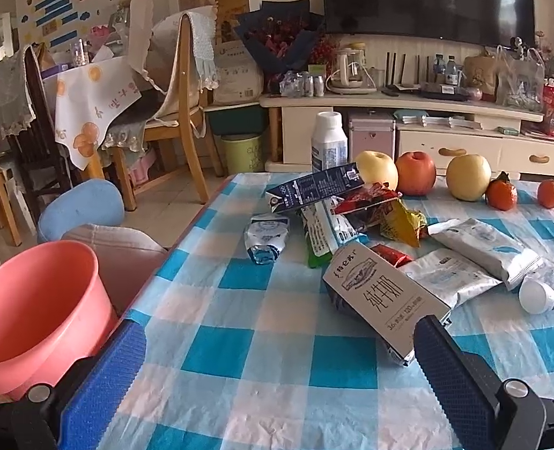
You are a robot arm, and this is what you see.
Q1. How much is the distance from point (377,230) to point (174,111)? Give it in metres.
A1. 1.234 metres

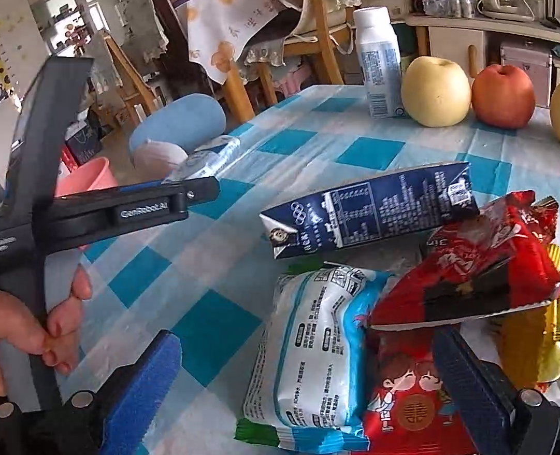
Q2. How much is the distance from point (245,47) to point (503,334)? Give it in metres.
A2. 1.587 metres

